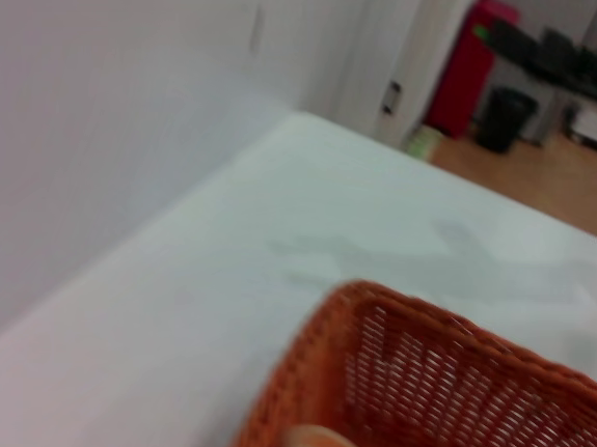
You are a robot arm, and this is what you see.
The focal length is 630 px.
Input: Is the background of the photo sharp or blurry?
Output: The background is blurry.
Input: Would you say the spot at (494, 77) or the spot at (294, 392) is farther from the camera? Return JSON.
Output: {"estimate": "spot at (494, 77)"}
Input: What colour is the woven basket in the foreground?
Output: Reddish orange
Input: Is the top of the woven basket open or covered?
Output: The top of the basket is open.
